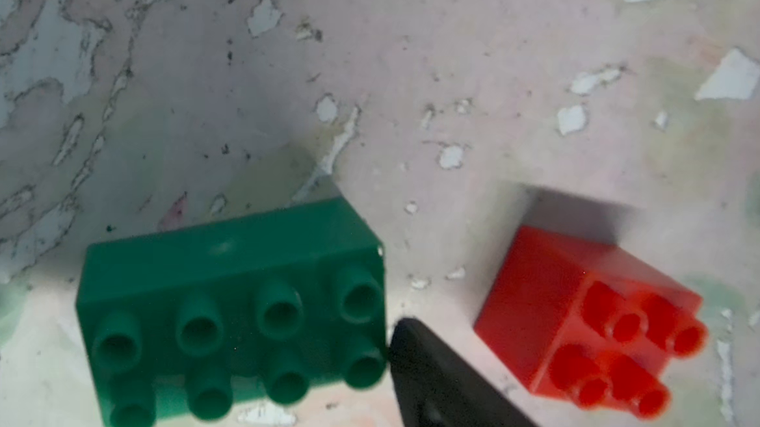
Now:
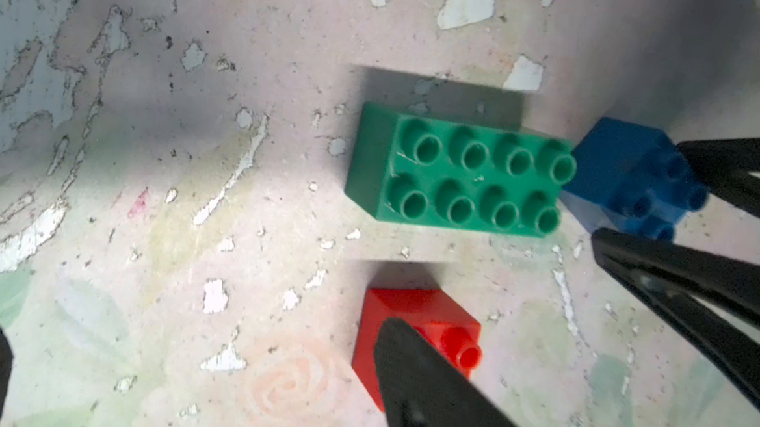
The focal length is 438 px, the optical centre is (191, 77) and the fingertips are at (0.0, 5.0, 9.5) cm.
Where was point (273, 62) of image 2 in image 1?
[376, 33]
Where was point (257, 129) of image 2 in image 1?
[343, 124]
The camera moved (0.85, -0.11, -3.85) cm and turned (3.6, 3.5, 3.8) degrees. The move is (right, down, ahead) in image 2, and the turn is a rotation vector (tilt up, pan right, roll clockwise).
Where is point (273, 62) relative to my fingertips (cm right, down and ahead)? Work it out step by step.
In image 1: (376, 33)
Lens distortion: small
Corrected for the turn = (376, 33) rotated by (-3.6, -3.5, -3.8) degrees = (342, 50)
Parallax in x = 342 - 273 = 69 px
Pixels from centre = 342 - 191 = 151 px
Depth = (focal length * move right - pixels from centre * move ahead) / parallax = (438 * 0.85 - 151 * (-3.85)) / 69 = (372.3 - (-581.35)) / 69 = 953.65 / 69 = 13.8 cm
Right of the camera = (x - centre x) * depth / focal length = (273 - 191) * 13.8 / 438 = 2.6 cm
Down from the camera = (y - centre y) * depth / focal length = (62 - 77) * 13.8 / 438 = -0.5 cm
Offset = (right, down, depth) - fingertips = (2.6, -0.5, 13.8) - (0.0, 5.0, 9.5) = (2.6, -5.5, 4.3) cm
Between the fingers? no
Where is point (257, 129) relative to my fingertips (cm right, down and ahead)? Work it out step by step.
In image 1: (343, 124)
Lens distortion: small
Corrected for the turn = (343, 124) rotated by (-3.6, -3.5, -3.8) degrees = (318, 142)
Parallax in x = 318 - 257 = 61 px
Pixels from centre = 318 - 191 = 127 px
Depth = (focal length * move right - pixels from centre * move ahead) / parallax = (438 * 0.85 - 127 * (-3.85)) / 61 = (372.3 - (-488.95)) / 61 = 861.25 / 61 = 14.1 cm
Right of the camera ~ 2.1 cm
Down from the camera ~ 1.5 cm
Offset = (right, down, depth) - fingertips = (2.1, 1.5, 14.1) - (0.0, 5.0, 9.5) = (2.1, -3.5, 4.6) cm
Between the fingers? no
